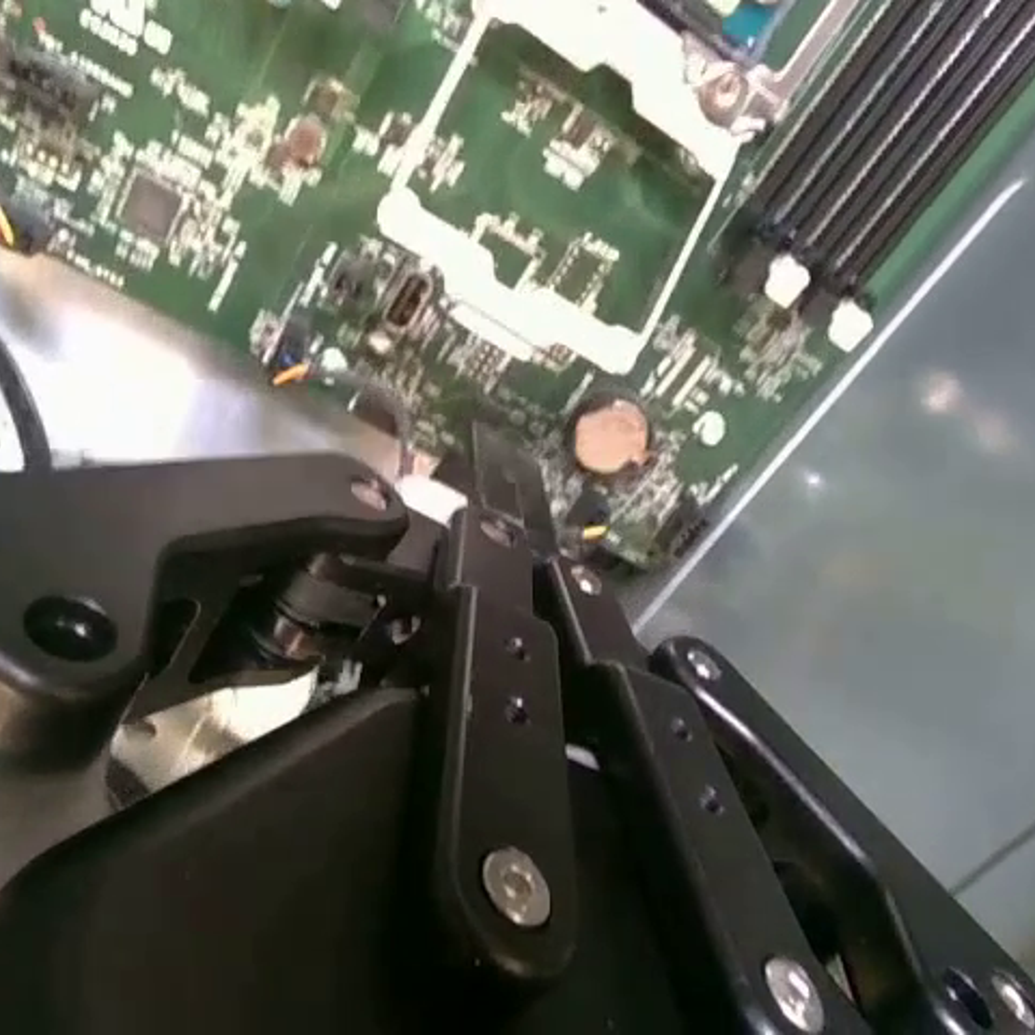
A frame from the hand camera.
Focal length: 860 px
<question>Where is the green motherboard at (350, 139) relative to the chip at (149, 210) in the image, left or right?
1. right
2. left</question>
<answer>1. right</answer>
<question>The gripper's maximum opening is 0.9 inches. Is the chip narrow enough to go between the fingers?
1. Yes
2. No</question>
<answer>1. Yes</answer>
